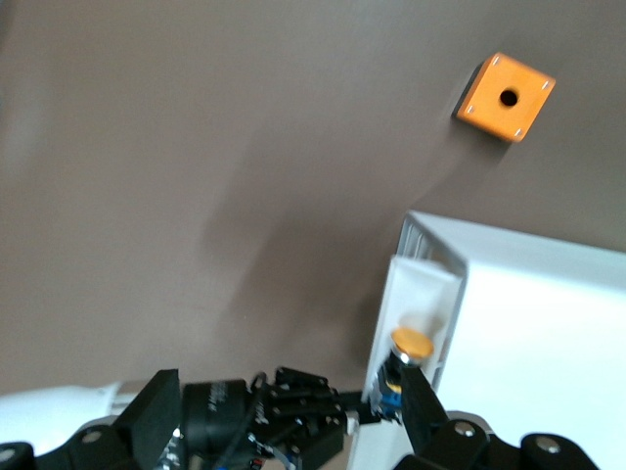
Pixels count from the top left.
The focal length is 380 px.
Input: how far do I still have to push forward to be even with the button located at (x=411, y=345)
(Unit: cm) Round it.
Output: ~17 cm
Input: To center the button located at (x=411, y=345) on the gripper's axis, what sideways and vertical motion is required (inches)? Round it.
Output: right by 4 in, down by 2 in
